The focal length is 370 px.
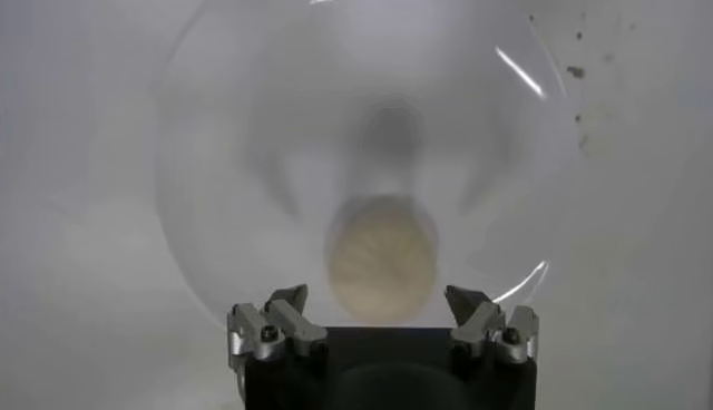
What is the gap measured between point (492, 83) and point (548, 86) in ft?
0.136

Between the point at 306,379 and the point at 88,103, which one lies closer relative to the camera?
the point at 306,379

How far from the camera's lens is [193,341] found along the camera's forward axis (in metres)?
0.283

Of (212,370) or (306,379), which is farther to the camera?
(212,370)

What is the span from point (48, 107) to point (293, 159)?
0.180 m

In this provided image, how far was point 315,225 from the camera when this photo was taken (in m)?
0.284

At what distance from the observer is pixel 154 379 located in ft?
0.922

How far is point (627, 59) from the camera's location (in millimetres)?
303

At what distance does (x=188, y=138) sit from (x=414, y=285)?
0.204m

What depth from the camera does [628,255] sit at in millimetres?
315

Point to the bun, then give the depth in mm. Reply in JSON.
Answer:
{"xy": [380, 259], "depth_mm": 290}

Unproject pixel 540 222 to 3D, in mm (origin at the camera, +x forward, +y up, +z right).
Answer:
(293, -13, 145)

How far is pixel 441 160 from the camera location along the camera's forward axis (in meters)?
0.291

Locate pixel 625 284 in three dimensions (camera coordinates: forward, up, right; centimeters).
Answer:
(31.6, -6.8, 23.2)

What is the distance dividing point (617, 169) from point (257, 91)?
0.995 ft

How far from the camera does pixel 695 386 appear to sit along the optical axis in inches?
12.99

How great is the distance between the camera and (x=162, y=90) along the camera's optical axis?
27.0 cm

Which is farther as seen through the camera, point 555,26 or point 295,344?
point 555,26
